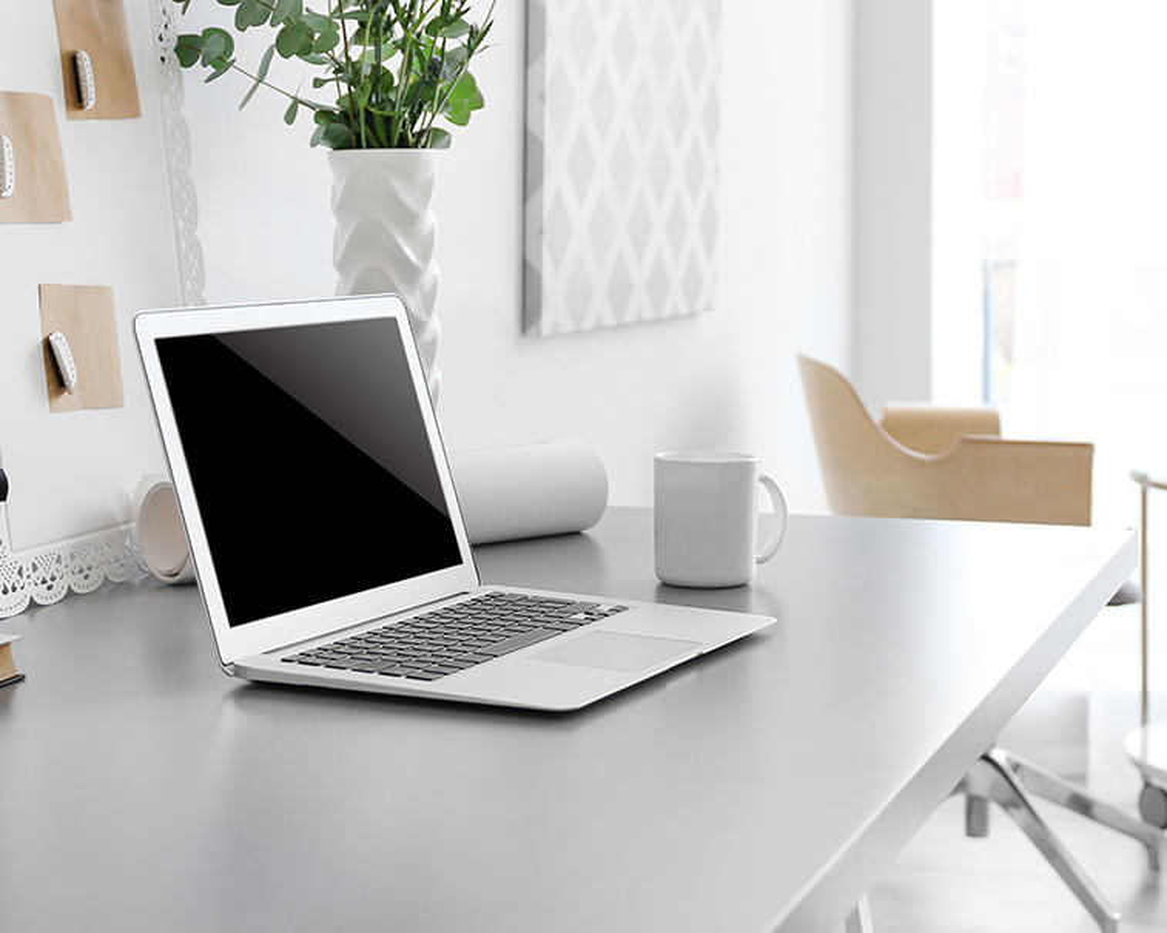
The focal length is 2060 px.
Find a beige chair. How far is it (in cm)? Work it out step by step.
Pixel: (965, 491)
Edges: (827, 366), (1113, 930)
Size in the image = sqrt((1113 - 827)^2 + (930 - 366)^2) = 632 px
True size ≈ 91.7 cm
Depth = focal length * true size / size in the image = 2060 * 91.7 / 632 = 298.9 cm
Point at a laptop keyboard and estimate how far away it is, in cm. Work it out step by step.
Pixel: (454, 636)
Edges: (284, 660), (626, 608)
Size in the image = sqrt((626 - 284)^2 + (660 - 608)^2) = 346 px
True size ≈ 21.5 cm
Depth = focal length * true size / size in the image = 2060 * 21.5 / 346 = 128.0 cm
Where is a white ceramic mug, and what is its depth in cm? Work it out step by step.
Pixel: (712, 517)
Edges: (709, 451), (716, 585)
Size in the image = sqrt((716 - 709)^2 + (585 - 451)^2) = 134 px
True size ≈ 9.5 cm
Depth = focal length * true size / size in the image = 2060 * 9.5 / 134 = 146.0 cm
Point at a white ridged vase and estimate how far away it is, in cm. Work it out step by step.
Pixel: (390, 236)
Edges: (366, 150), (433, 403)
Size in the image = sqrt((433 - 366)^2 + (403 - 150)^2) = 262 px
True size ≈ 20.4 cm
Depth = focal length * true size / size in the image = 2060 * 20.4 / 262 = 160.4 cm
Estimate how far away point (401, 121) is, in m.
1.62
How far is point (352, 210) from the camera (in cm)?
159.9
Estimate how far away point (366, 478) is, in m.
1.37
